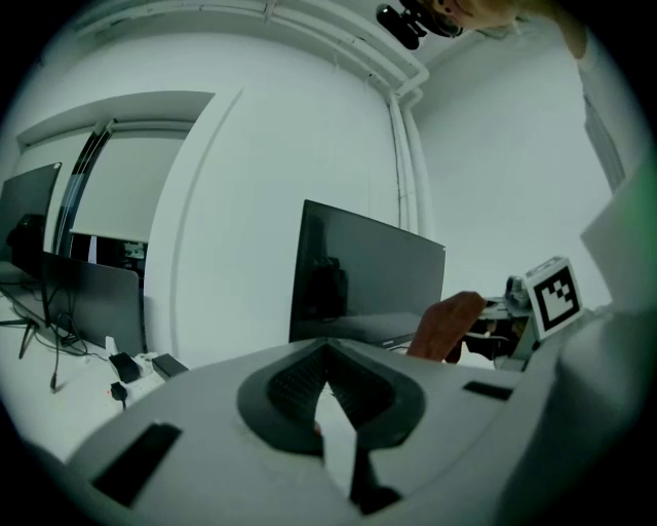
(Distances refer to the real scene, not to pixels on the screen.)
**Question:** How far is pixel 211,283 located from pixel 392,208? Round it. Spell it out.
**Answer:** Ninety-three centimetres

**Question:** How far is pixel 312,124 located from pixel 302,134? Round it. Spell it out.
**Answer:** Ten centimetres

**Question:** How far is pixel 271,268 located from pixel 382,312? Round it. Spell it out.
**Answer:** Thirty-eight centimetres

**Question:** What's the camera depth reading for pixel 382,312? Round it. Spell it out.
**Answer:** Forty-two centimetres

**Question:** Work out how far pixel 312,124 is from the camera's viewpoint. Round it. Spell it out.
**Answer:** Sixty-one centimetres

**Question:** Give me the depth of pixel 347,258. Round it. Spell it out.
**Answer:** Thirty-seven centimetres

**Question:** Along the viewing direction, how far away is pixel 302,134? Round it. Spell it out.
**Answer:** Fifty-eight centimetres

